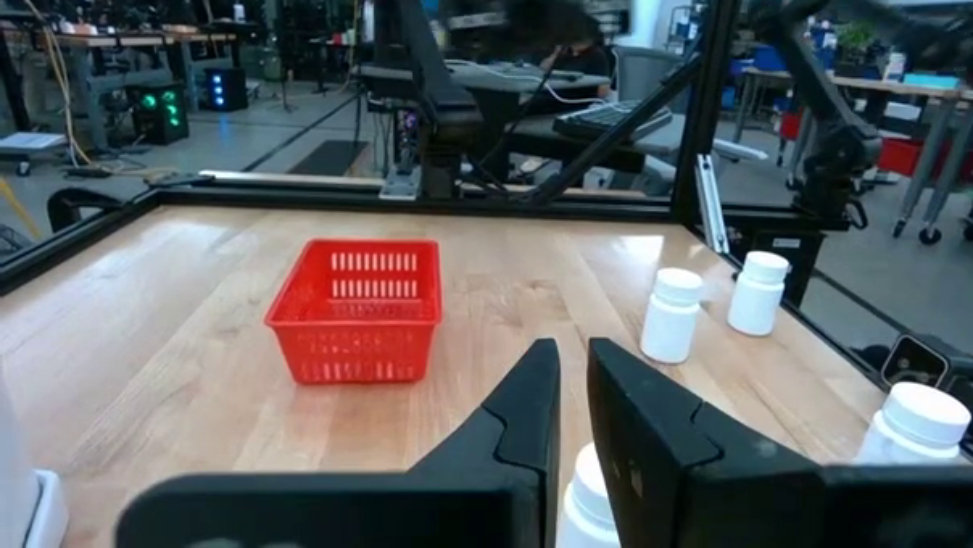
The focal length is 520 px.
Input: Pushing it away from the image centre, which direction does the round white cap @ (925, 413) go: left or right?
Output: right
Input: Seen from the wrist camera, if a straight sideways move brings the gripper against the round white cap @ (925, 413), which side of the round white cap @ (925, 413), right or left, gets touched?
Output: left
